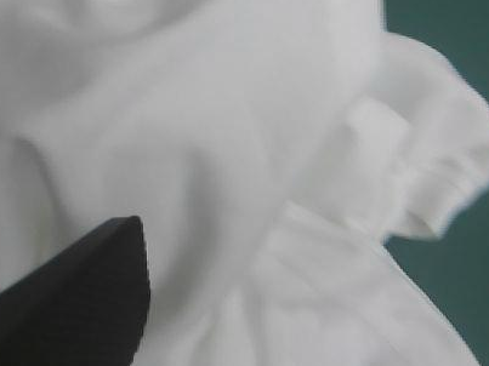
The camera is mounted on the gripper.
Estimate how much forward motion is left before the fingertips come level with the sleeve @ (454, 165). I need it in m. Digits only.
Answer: 0.113
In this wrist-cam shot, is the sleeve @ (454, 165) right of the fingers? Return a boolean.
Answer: true
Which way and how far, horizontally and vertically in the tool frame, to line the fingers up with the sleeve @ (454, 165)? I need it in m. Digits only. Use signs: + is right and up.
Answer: (0.048, -0.036)
